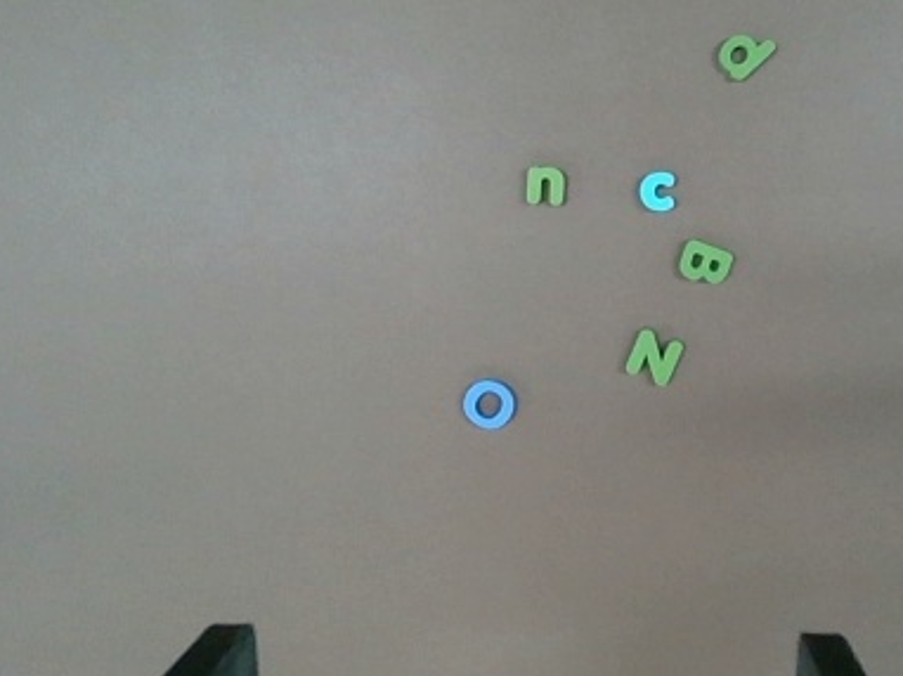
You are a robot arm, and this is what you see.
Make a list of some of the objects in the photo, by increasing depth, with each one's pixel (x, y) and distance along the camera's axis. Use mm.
1. green letter: [738, 57], 578 mm
2. blue letter: [660, 180], 586 mm
3. green letter: [547, 183], 586 mm
4. green letter: [700, 261], 596 mm
5. green letter: [646, 353], 602 mm
6. blue letter: [481, 391], 606 mm

